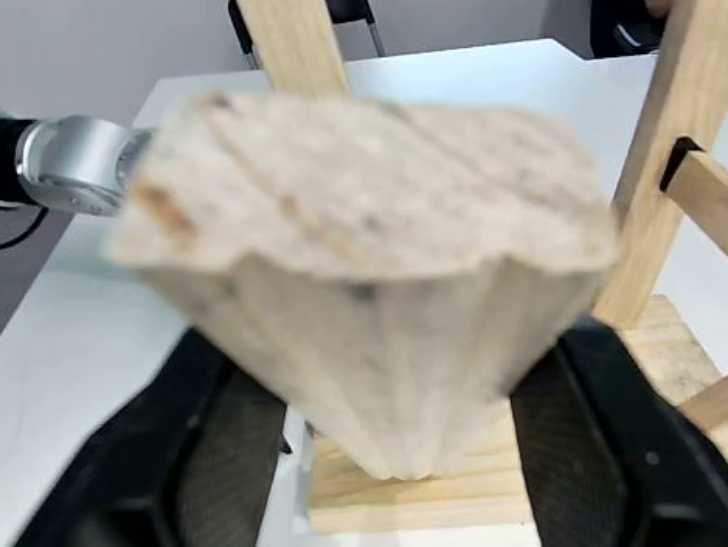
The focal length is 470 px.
Pixel (438, 201) — depth? Roughly is fine. Maybe 59 mm.
What's the distance from my viewpoint to pixel (609, 395)? Roughly is fine. Roughly 60 mm.
how far between pixel (41, 286) and pixel (325, 20)
Roughly is fine. It comes to 381 mm.
From this vantage point, how far off is pixel (41, 286)? Roughly is fine. 439 mm.
What's the extra depth of pixel (325, 20) beyond pixel (353, 364)? Roughly is fine. 137 mm.
Pixel (410, 420) closer than pixel (471, 202)? Nope.
How far is it from pixel (471, 202) over to pixel (438, 201)? Roughly is fine. Roughly 4 mm.
